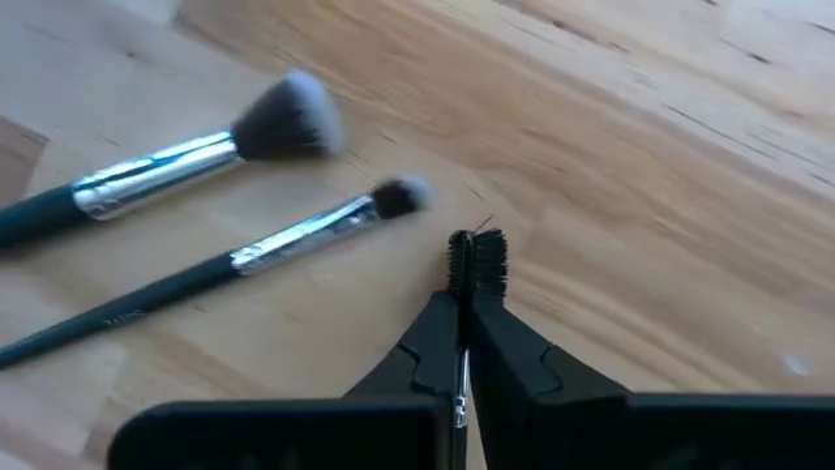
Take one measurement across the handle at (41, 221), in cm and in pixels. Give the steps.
Real span ≈ 1.0 cm
Edges: (33, 197), (46, 235)
Span in pixels = √((46 − 33)² + (235 − 197)²) = 40 px
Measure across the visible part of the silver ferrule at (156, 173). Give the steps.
Real span ≈ 1.0 cm
Edges: (148, 155), (164, 192)
Span in pixels = √((164 − 148)² + (192 − 155)²) = 40 px
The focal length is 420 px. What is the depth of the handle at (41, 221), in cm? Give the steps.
Depth = focal length × real span / span in pixels = 420 × 1.0 / 40 = 10.5 cm
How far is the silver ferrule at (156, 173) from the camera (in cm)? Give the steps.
Depth = focal length × real span / span in pixels = 420 × 1.0 / 40 = 10.5 cm
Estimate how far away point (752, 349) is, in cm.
10.5
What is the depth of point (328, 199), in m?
0.113
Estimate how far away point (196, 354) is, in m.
0.116
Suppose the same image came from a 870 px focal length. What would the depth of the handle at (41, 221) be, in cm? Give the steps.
Depth = focal length × real span / span in pixels = 870 × 1.0 / 40 = 21.8 cm
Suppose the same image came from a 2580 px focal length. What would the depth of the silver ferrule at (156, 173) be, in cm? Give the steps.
Depth = focal length × real span / span in pixels = 2580 × 1.0 / 40 = 64.5 cm
